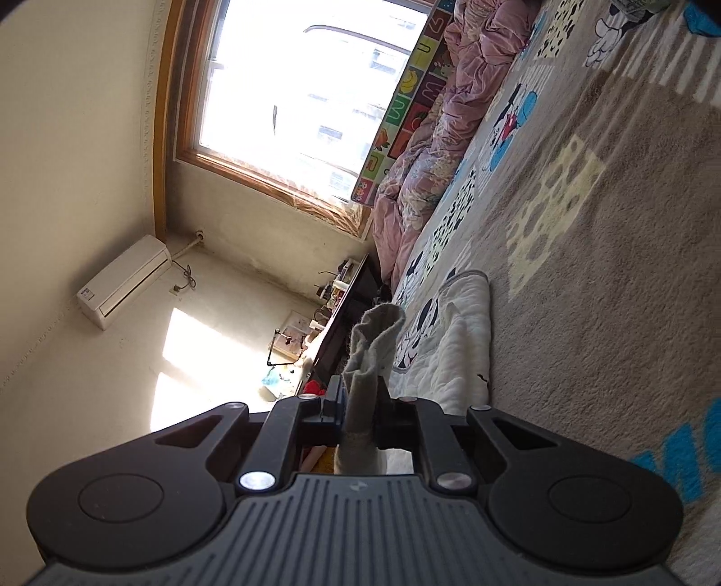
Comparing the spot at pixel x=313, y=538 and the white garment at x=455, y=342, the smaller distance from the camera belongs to the spot at pixel x=313, y=538.
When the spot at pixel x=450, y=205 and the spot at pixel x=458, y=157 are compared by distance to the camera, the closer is the spot at pixel x=450, y=205.
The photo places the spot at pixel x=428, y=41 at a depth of 117.8 cm.
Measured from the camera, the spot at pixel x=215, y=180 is 212.4 cm away.
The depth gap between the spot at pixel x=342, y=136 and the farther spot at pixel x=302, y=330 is 63.9 cm.
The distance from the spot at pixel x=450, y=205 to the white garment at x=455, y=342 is 74.2 cm.
